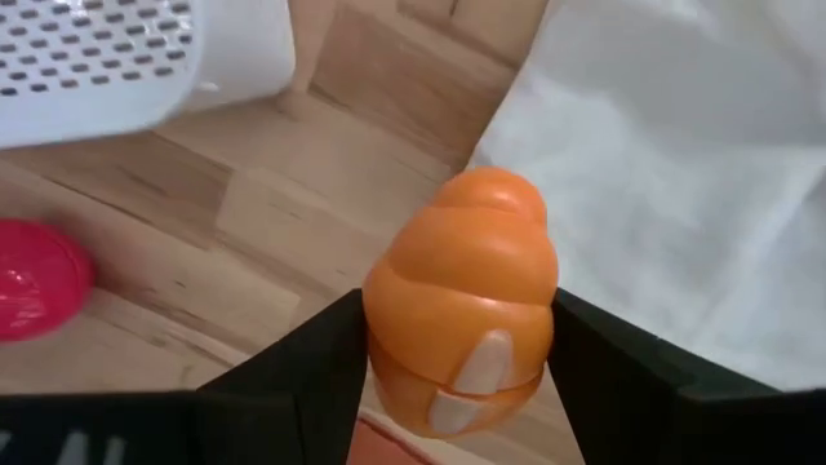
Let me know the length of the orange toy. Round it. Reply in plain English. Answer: Based on the photo, the length of the orange toy is estimated at 2 inches.
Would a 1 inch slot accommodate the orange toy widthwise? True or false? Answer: false
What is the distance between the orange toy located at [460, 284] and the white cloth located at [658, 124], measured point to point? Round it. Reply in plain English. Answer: The estimated distance from the white cloth located at [658, 124] to the orange toy located at [460, 284] is 5 inches.
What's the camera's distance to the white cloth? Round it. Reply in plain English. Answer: From where the picture was taken, the white cloth is about 6 inches away.
